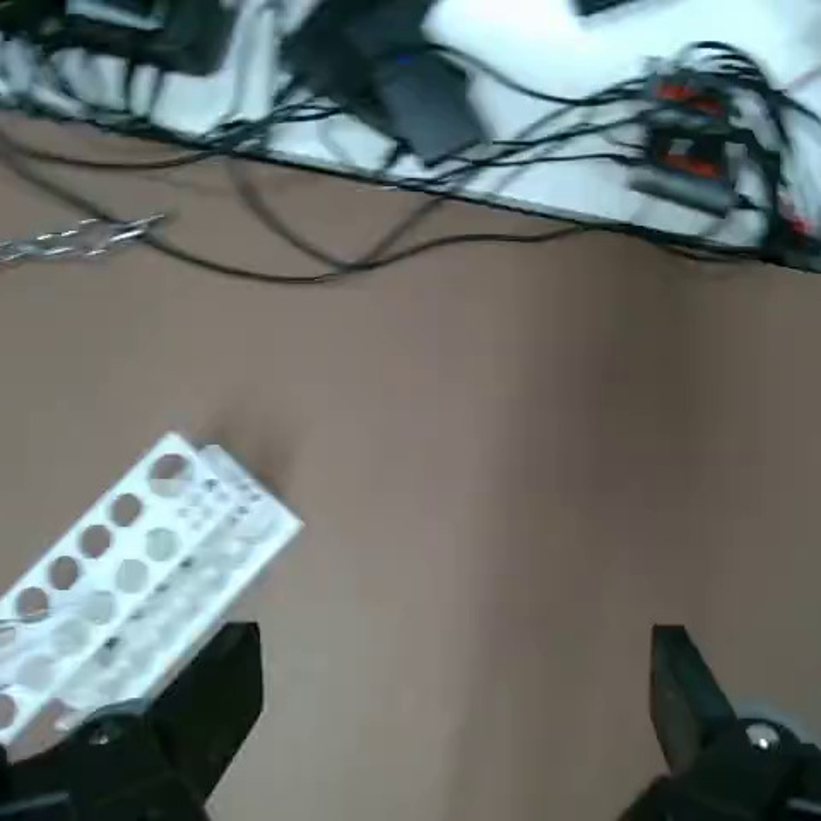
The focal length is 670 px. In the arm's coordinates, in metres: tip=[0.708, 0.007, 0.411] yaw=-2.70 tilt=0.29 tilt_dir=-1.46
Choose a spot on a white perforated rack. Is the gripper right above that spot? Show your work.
White perforated rack: at (137, 582)
Going straight down, the gripper lands at: (447, 551)
Offset right in the image ~ -0.206 m
Offset up in the image ~ -0.015 m
Image right, in the arm's axes = (cos(yaw), sin(yaw)) = (cos(-2.70), sin(-2.70)) = (-0.904, -0.427)
Image up, in the arm's axes = (-sin(yaw), cos(yaw)) = (0.427, -0.904)
Move = offset right * image right + offset up * image up = -0.206 * (-0.904, -0.427) + (-0.015) * (0.427, -0.904) = (0.180, 0.102) m
Target = tip + move = (0.708, 0.007) + (0.180, 0.102) = (0.888, 0.109) m
Distance to move = sqrt(0.180**2 + 0.102**2) = 0.207 m
Lined up (within 0.02 m)? 0.207 >= 0.02, so no
